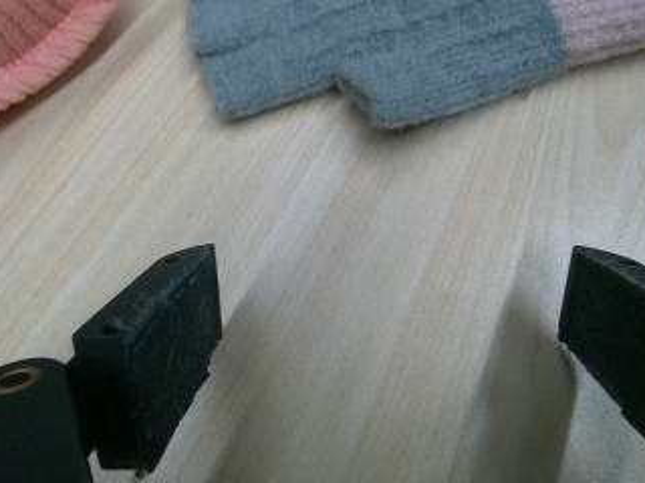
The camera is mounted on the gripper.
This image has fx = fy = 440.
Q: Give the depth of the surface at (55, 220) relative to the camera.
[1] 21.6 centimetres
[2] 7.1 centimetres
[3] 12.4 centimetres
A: 3
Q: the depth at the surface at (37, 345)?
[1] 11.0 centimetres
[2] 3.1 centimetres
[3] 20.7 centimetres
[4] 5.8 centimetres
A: 1
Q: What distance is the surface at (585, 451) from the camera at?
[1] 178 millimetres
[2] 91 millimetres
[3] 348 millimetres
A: 2
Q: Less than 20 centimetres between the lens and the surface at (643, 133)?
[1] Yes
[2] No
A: 1
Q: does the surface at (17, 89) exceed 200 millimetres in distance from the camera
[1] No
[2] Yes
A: 1
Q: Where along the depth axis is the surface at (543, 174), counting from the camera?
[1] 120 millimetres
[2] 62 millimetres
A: 1
